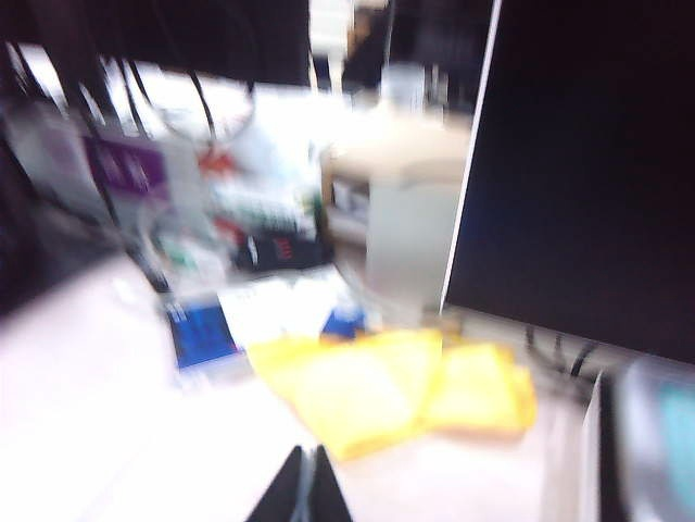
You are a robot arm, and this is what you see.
**Question:** Please tell me the depth of pixel x=190, y=418 as seen from the camera. Tell me briefly.
**Answer:** About 425 mm from the camera.

**Question:** distance camera pixel x=294, y=110
Tell me briefly.
**Answer:** Depth: 597 mm.

**Question:** Tell me the distance between the camera and pixel x=651, y=221. Tell me briefly.
**Answer:** 214 mm.

